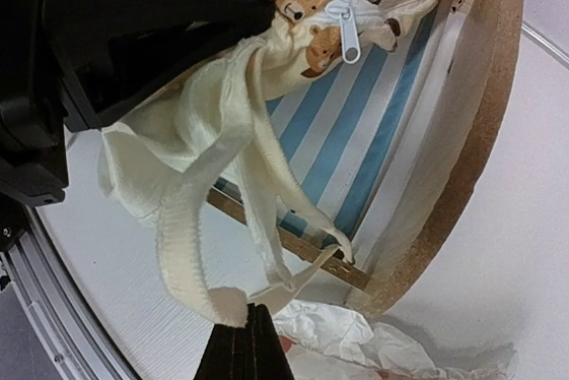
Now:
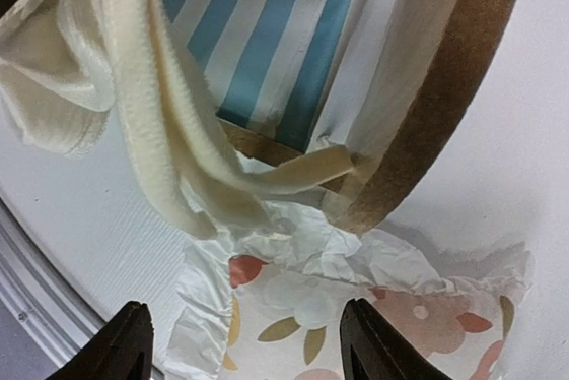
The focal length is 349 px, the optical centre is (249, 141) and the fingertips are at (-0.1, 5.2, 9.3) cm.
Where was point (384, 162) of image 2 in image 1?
[396, 270]
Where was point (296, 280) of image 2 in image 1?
[318, 359]
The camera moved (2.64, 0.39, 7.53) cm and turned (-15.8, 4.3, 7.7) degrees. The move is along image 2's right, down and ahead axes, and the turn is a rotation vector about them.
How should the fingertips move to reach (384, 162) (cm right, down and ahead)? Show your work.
Same point in image 1: (396, 270)
Lens distortion: too large to triangulate
Depth ≈ 8.8 cm
Right of the camera ≈ 3.6 cm
Down from the camera ≈ 0.5 cm
From the fingertips = (right, down, depth) - fingertips = (3.6, 0.5, 8.8) - (-0.1, 5.2, 9.3) = (3.7, -4.7, -0.5) cm
Would the fingertips close on that exact spot? no
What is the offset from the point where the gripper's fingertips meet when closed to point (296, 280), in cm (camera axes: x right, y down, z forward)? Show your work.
Same point in image 1: (318, 359)
Lens distortion: too large to triangulate
Depth ≈ 24.7 cm
Right of the camera ≈ 3.5 cm
Down from the camera ≈ 10.4 cm
From the fingertips = (right, down, depth) - fingertips = (3.5, 10.4, 24.7) - (-0.1, 5.2, 9.3) = (3.6, 5.2, 15.4) cm
Would the fingertips close on that exact spot? no
